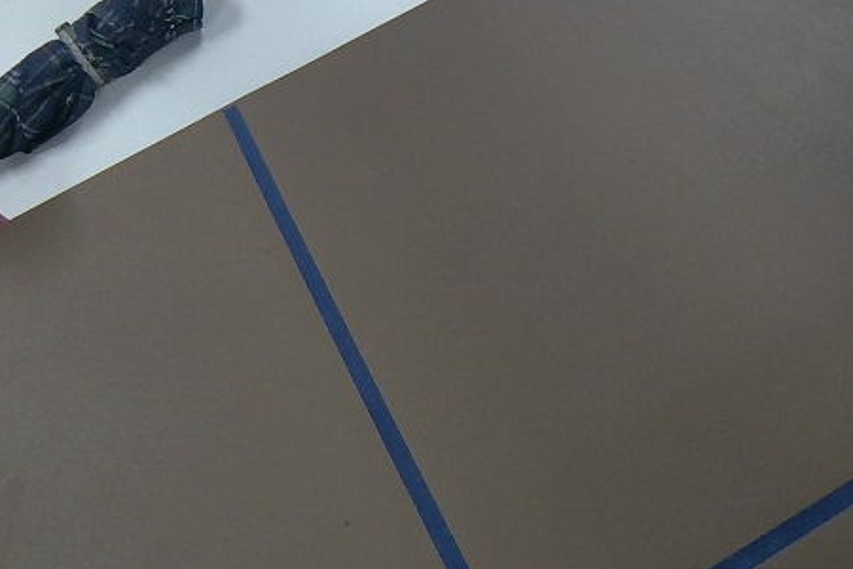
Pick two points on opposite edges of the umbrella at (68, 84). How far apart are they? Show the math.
Physical size ≈ 5.7 cm
Edge pixels: (41, 48), (86, 108)
Size in the image = √((86 − 41)² + (108 − 48)²) = 75 px
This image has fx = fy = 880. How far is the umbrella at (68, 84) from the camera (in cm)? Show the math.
Distance from the camera = focal length × physical size / size in the image = 880 × 5.7 / 75 = 66.9 cm
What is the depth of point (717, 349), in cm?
45.8
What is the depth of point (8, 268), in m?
0.54
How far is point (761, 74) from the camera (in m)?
0.53
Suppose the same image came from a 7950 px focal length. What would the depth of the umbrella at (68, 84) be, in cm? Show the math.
Distance from the camera = focal length × physical size / size in the image = 7950 × 5.7 / 75 = 604.2 cm
